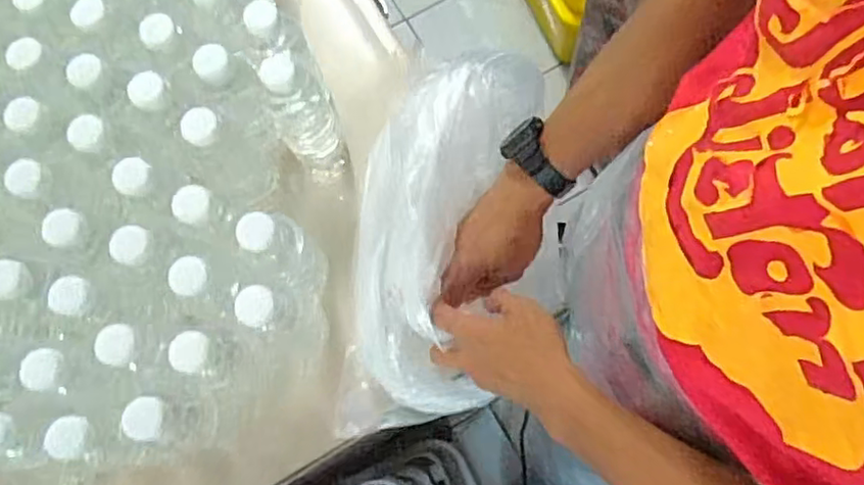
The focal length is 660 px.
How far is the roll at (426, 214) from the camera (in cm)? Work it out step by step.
Opposite edges: (469, 52), (399, 426)
Real size: about 35.1 cm
Apparent size = sqrt((469 - 399)^2 + (426 - 52)^2) = 380 px
Depth = focal length * real size / apparent size = 660 * 35.1 / 380 = 61.0 cm
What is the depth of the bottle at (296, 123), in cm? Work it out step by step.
Opposite edges: (281, 50), (325, 179)
Real size: about 13.7 cm
Apparent size = sqrt((325 - 281)^2 + (179 - 50)^2) = 136 px
Depth = focal length * real size / apparent size = 660 * 13.7 / 136 = 66.5 cm
